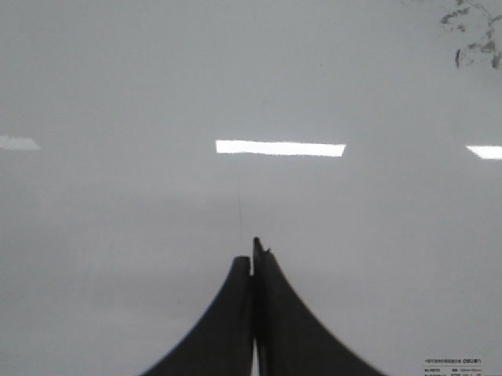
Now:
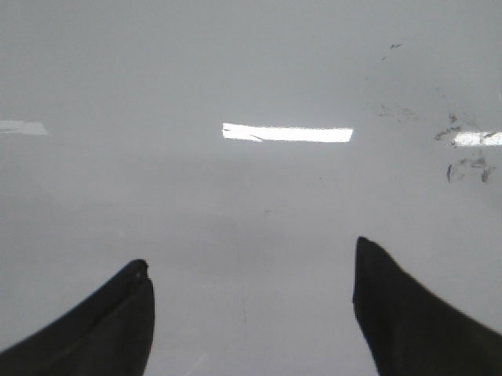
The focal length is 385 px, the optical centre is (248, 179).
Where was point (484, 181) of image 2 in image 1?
[494, 65]
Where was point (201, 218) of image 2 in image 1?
[193, 107]
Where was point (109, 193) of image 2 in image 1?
[93, 80]
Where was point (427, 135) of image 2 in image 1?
[433, 16]
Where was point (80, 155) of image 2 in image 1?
[62, 39]
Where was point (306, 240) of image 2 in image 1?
[306, 130]
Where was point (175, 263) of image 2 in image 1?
[164, 156]
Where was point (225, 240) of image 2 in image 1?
[219, 131]
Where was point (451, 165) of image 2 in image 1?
[459, 50]
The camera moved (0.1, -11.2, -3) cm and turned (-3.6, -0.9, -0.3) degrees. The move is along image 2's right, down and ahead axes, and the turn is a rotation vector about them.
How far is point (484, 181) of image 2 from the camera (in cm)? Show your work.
In image 1: (494, 65)
Lens distortion: small
With the camera's turn undone = (494, 65) rotated by (3.6, 0.9, 0.3) degrees = (509, 38)
Disparity in y = 38 - 181 = -143 px
Pixels from centre = 38 - 179 = -141 px
Depth = (focal length × move down - pixels from centre × move ahead) / disparity = (385 × (-11.2) - (-141) × (-3)) / (-143) = (-4312 - 423) / (-143) = -4735 / (-143) = 33.1 cm
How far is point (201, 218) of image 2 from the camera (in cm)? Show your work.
In image 1: (193, 107)
Lens distortion: small
With the camera's turn undone = (193, 107) rotated by (3.6, 0.9, 0.3) degrees = (199, 82)
Disparity in y = 82 - 218 = -136 px
Pixels from centre = 82 - 179 = -97 px
Depth = (focal length × move down - pixels from centre × move ahead) / disparity = (385 × (-11.2) - (-97) × (-3)) / (-136) = (-4312 - 291) / (-136) = -4603 / (-136) = 33.8 cm
